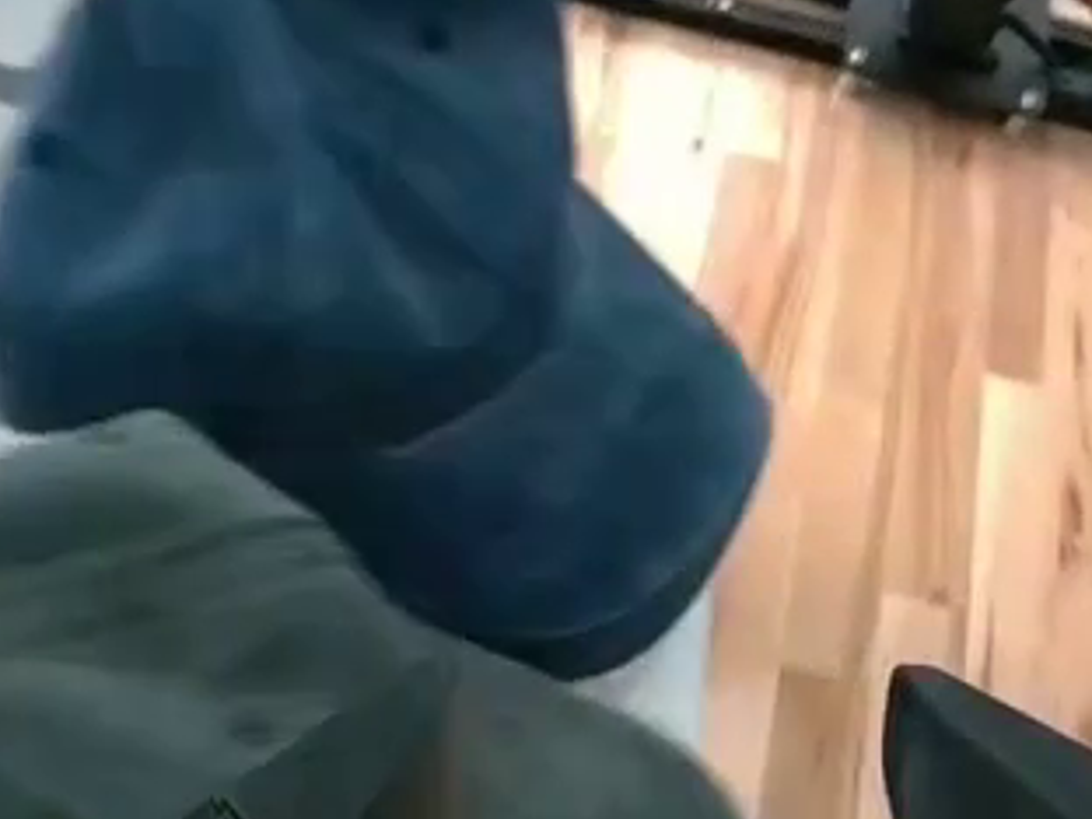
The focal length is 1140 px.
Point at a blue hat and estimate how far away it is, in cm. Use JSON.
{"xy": [313, 264], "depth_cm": 25.2}
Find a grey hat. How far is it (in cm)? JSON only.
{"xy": [103, 621], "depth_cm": 20.4}
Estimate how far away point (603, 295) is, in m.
0.323
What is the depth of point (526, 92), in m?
0.296
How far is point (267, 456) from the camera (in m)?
0.278
